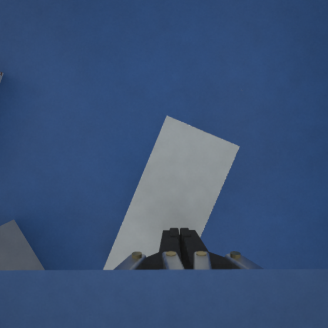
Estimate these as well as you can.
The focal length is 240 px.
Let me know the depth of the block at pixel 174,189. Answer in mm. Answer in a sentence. I'd estimate 167 mm.
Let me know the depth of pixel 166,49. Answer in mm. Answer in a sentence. I'd estimate 193 mm.
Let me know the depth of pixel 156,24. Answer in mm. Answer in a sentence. I'd estimate 192 mm.
